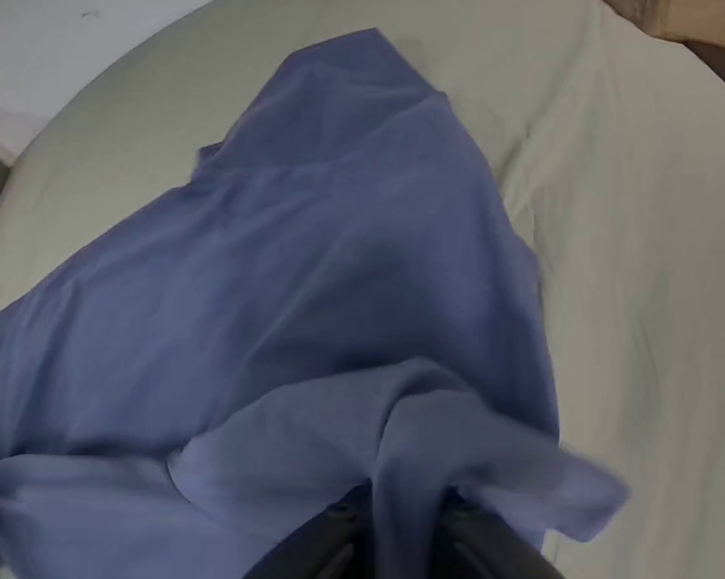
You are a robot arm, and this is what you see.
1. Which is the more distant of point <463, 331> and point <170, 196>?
Point <170, 196>, I'd say.
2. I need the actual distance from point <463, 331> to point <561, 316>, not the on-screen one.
5.0cm
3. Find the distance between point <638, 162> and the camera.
It's 18.6cm away.
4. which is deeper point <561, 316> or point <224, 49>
The farther one is point <224, 49>.
